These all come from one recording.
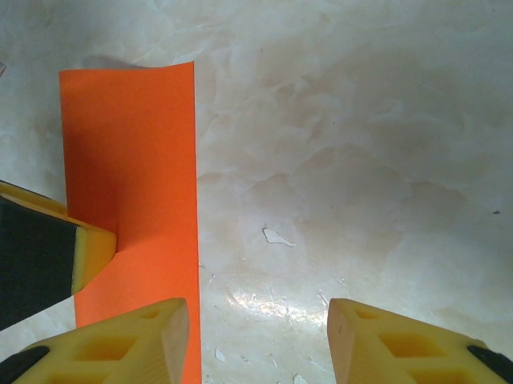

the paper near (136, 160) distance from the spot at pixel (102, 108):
4.6 centimetres
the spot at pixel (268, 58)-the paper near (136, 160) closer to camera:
The spot at pixel (268, 58)
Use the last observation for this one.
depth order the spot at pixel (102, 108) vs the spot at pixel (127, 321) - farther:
The spot at pixel (102, 108)
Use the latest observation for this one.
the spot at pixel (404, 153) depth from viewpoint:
12.2 centimetres
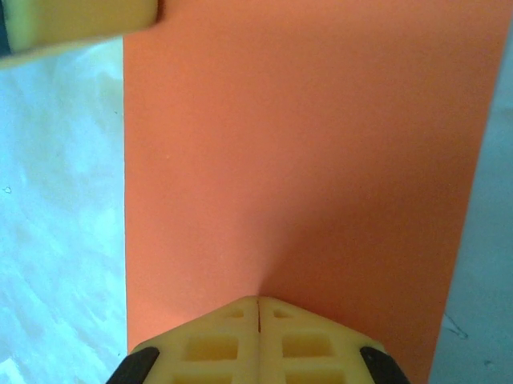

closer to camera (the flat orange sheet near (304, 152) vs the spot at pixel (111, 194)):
The flat orange sheet near (304, 152)
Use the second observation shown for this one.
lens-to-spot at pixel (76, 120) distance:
11.6 centimetres
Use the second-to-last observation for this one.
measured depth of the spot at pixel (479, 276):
11.4 centimetres
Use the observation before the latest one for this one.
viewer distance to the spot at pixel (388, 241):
12.8 centimetres
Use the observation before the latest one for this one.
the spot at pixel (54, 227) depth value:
14.5 centimetres
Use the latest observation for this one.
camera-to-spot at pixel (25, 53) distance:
6.4 centimetres
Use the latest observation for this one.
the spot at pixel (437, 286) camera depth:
7.0 centimetres
